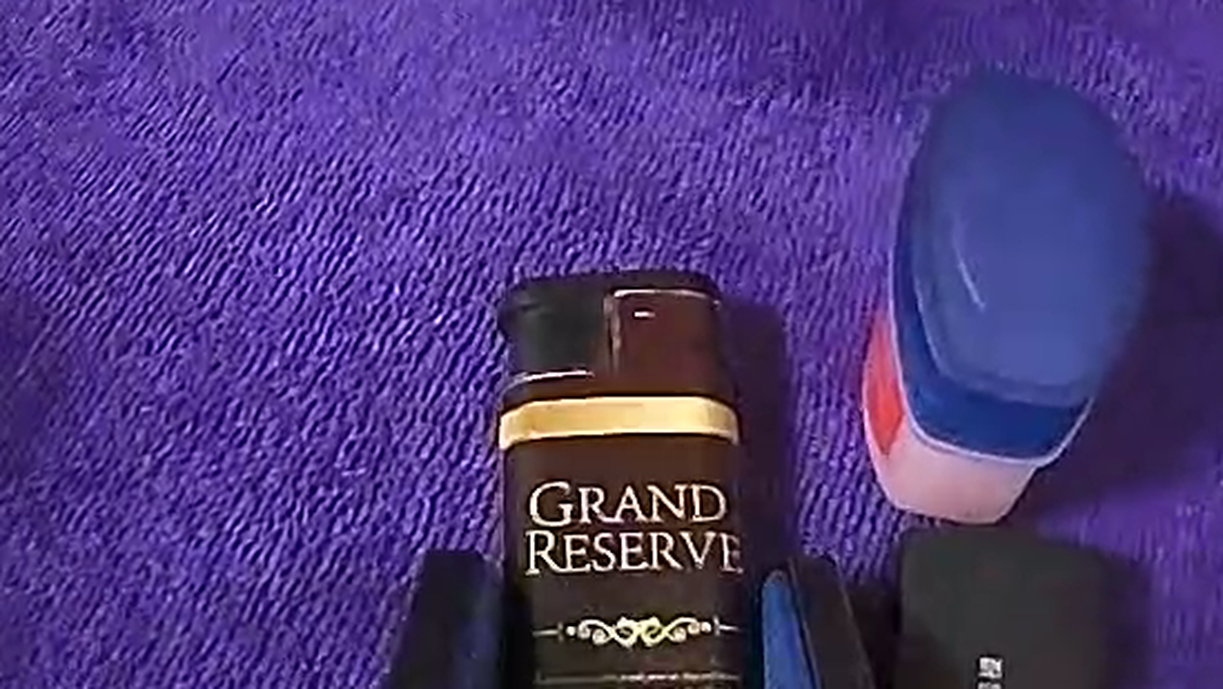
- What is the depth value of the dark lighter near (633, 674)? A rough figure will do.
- ~12 cm.
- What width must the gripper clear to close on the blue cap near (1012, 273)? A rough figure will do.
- ~2 cm.
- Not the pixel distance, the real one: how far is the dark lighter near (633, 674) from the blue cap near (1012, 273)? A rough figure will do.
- ~5 cm.
